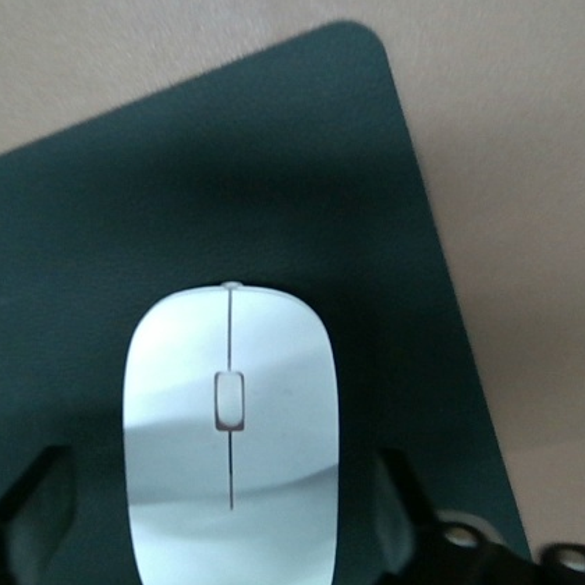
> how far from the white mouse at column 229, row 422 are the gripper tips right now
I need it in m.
roughly 0.027 m
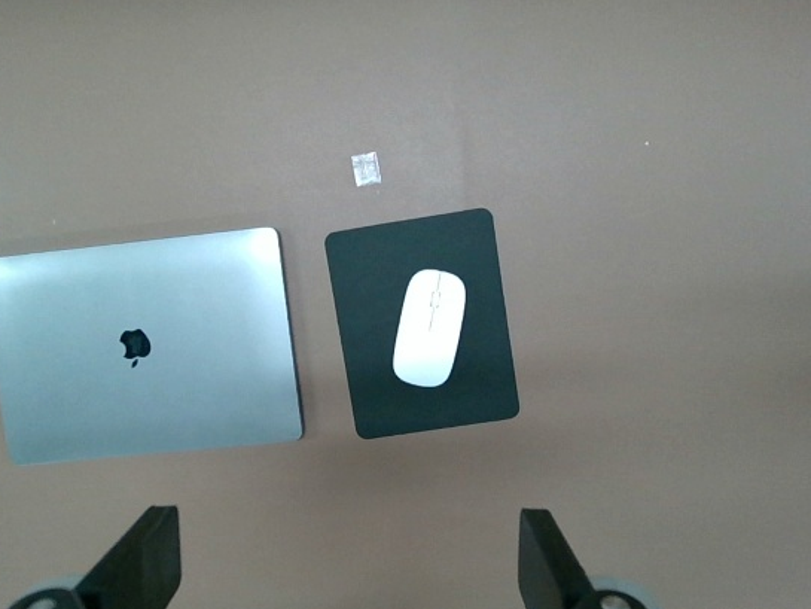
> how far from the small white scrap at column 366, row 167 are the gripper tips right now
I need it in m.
roughly 0.437 m
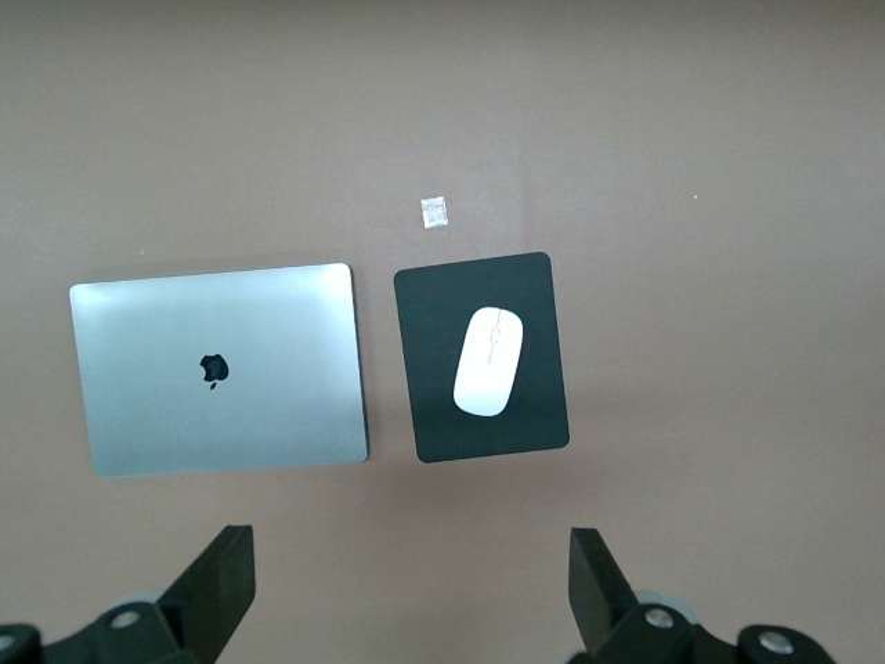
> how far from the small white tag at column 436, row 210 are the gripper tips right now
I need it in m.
roughly 0.437 m
